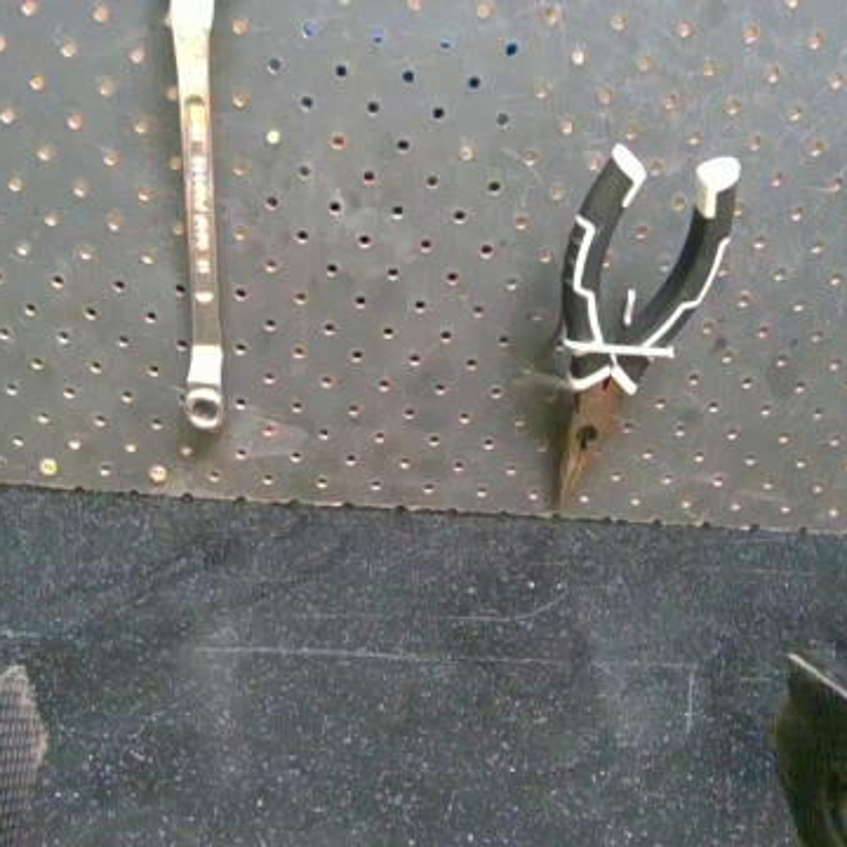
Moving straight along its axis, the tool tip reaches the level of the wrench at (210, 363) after 9.2 in.
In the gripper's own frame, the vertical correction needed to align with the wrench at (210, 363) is 2.0 in down.
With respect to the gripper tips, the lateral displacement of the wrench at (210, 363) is 3.6 in left.
